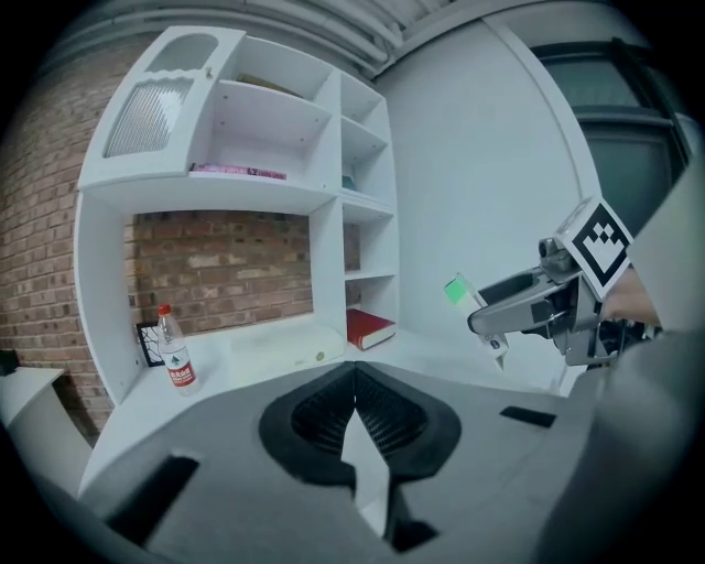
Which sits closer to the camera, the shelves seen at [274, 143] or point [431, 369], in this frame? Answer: That would be point [431, 369].
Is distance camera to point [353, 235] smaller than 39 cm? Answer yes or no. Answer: No.
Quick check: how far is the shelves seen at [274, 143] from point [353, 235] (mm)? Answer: Roughly 577 mm in a straight line.
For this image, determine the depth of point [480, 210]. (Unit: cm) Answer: Approximately 65.0 cm.
